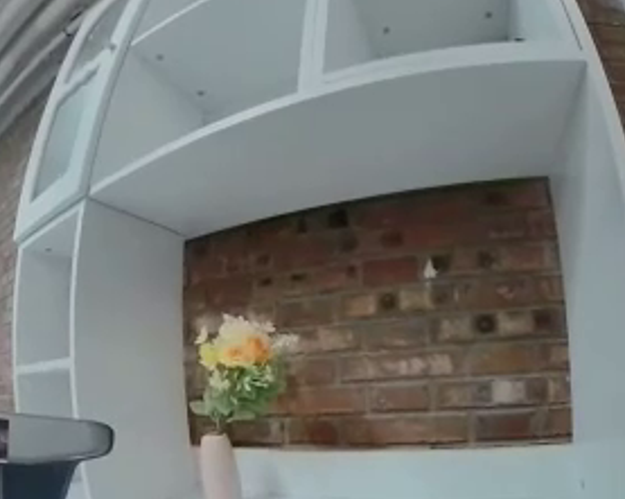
- camera to point 319,314 distance pls
- 65.2 centimeters.
- camera to point 531,328 distance pls
- 47.2 centimeters.
- camera to point 190,312 distance pls
- 80.2 centimeters.
- camera to point 587,233 distance pls
- 30.3 centimeters.
